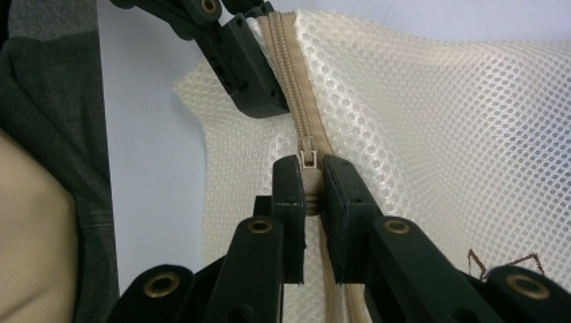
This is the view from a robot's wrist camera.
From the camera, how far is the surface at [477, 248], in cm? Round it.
16 cm
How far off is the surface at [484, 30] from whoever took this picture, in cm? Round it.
21 cm
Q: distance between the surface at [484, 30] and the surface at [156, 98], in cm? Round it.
23 cm
